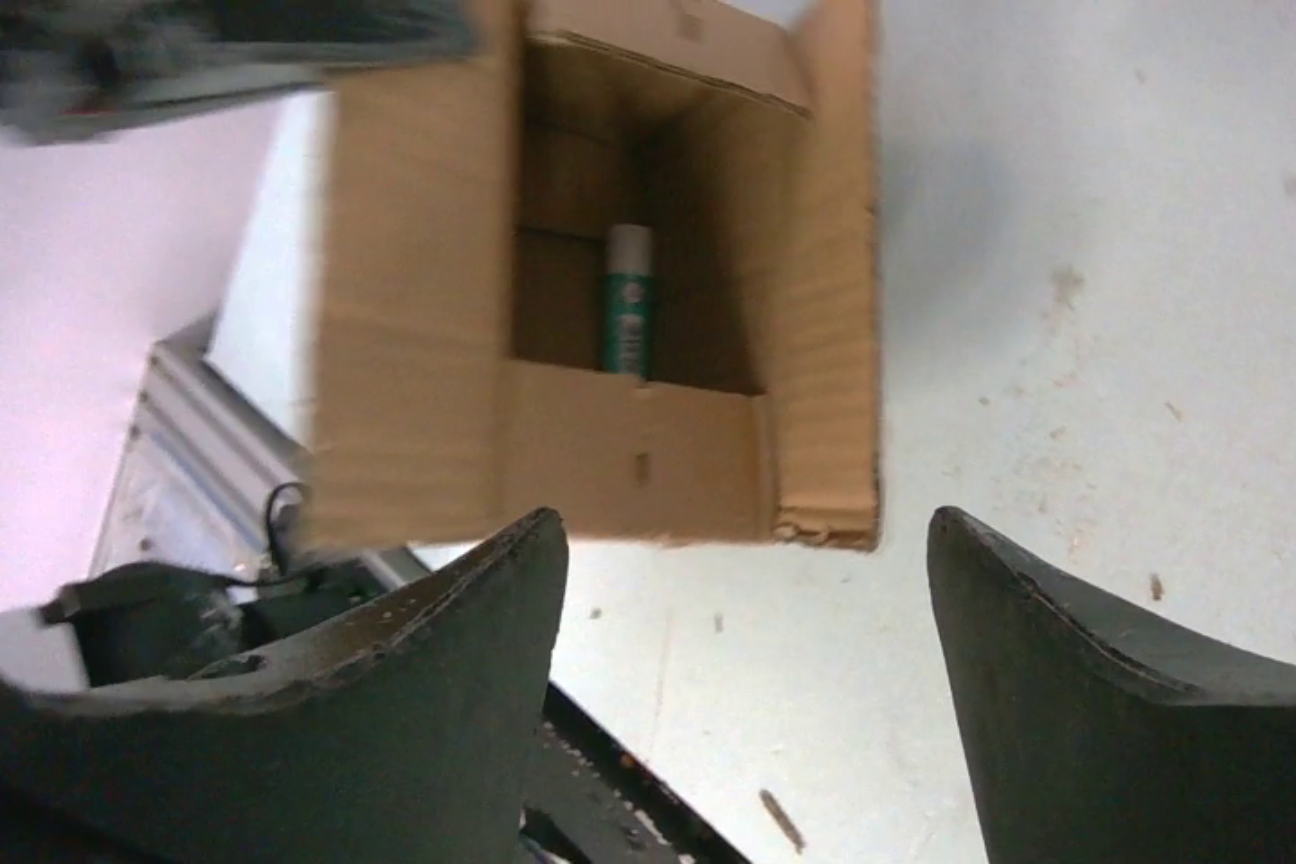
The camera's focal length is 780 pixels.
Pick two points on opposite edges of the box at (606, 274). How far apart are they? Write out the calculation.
Actual size ≈ 14.7 cm
Edges: (323, 274), (875, 274)
Apparent size = 875 - 323 = 552 px
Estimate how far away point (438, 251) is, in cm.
20.1
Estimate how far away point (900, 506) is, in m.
0.30
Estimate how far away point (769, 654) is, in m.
0.33
